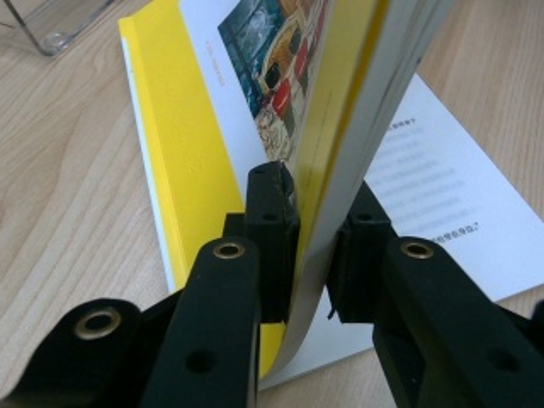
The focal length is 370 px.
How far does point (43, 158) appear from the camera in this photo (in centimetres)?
18.8

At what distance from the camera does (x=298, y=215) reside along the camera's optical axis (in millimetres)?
88

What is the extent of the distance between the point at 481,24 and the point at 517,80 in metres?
0.05

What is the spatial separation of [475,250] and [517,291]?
0.02 m

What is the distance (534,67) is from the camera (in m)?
0.20

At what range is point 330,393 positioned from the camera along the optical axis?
125 mm

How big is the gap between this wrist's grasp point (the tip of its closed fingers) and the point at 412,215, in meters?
0.07

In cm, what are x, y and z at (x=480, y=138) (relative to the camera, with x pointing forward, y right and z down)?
(17.9, 10.2, -3.2)

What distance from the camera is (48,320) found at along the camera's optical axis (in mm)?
144

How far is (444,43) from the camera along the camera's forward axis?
217mm

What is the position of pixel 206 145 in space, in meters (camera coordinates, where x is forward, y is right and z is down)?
(0.184, -0.033, -0.029)

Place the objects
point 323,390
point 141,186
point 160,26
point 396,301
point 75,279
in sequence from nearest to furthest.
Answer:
point 396,301 → point 323,390 → point 75,279 → point 141,186 → point 160,26

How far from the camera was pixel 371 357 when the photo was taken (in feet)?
0.43

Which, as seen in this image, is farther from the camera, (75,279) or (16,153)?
(16,153)

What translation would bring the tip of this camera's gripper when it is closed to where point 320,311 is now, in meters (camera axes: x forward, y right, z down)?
(0.025, 0.007, 0.038)

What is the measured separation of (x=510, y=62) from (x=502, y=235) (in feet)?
0.38

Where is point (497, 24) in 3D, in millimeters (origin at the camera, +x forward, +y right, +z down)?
(224, 139, -111)

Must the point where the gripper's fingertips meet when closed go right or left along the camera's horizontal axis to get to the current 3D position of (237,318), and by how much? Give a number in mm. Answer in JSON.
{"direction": "left", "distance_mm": 17}

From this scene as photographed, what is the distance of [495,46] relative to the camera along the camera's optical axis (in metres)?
0.21

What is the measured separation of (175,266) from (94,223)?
0.149 feet

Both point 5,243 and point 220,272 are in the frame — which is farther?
point 5,243

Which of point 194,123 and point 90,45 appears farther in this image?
point 90,45

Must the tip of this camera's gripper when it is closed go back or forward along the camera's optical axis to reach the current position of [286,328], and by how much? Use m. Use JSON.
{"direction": "back", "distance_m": 0.018}

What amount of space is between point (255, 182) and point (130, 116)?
12.9cm

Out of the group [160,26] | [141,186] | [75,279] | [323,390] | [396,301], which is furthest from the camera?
[160,26]

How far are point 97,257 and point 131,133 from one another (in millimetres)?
70

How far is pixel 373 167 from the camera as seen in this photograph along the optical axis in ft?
0.57
